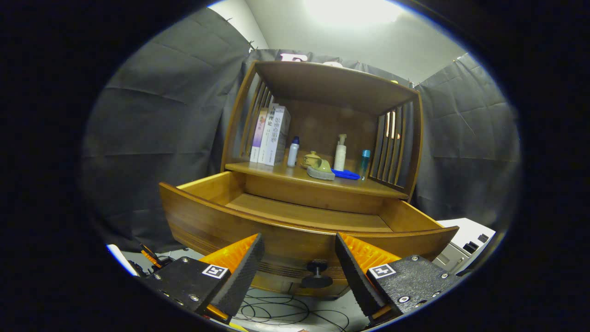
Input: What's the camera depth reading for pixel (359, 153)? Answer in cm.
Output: 68.5 cm
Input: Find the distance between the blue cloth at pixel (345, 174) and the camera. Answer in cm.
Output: 53.6 cm
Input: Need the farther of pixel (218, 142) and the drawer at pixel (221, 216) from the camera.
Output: Pixel (218, 142)
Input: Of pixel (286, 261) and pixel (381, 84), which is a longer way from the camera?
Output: Pixel (381, 84)
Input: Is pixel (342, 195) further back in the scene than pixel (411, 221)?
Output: Yes
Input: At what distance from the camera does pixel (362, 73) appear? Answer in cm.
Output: 31.7 cm
